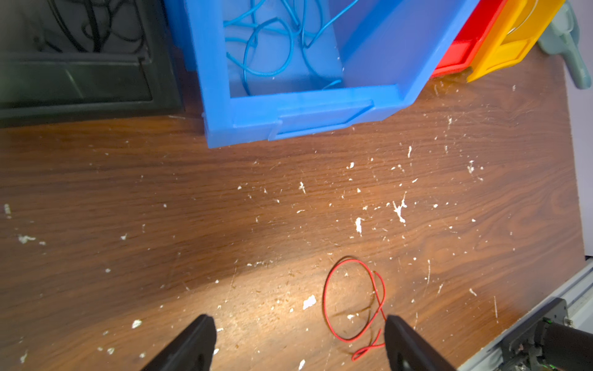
Is the blue bin at pixel x=381, y=49 leftward or rightward of the gripper?

Right.

From the tips of the fingers, how far forward along the approach axis is the blue bin at pixel x=381, y=49?

Approx. 13.0 cm.

I want to point straight at the blue bin at pixel x=381, y=49. In my camera view, up or down?

Up.

